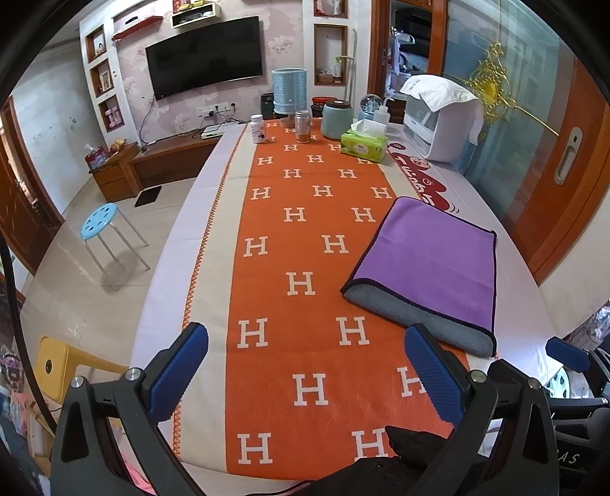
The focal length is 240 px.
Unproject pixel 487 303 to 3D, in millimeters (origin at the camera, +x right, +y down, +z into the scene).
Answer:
(346, 86, 338)

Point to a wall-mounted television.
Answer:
[206,57]

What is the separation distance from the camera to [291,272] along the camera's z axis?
15.79 inches

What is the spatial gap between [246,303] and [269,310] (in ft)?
0.137

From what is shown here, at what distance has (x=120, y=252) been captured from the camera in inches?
56.43

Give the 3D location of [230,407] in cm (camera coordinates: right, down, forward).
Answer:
(-9.8, 20.1, 26.0)

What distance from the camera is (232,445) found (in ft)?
0.736

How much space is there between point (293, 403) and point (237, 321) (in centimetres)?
15.0

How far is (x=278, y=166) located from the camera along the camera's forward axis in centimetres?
62.9

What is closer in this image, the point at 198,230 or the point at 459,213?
the point at 198,230

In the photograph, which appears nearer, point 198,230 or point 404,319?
point 404,319

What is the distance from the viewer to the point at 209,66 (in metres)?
1.434

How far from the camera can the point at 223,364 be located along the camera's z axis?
300mm

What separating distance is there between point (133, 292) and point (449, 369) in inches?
64.85

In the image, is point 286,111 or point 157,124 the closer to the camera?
point 286,111

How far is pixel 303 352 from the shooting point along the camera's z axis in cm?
31.3

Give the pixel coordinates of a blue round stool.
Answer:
(100, 221)

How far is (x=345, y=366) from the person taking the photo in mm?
298

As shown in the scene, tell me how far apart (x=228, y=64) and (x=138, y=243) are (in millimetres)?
1699
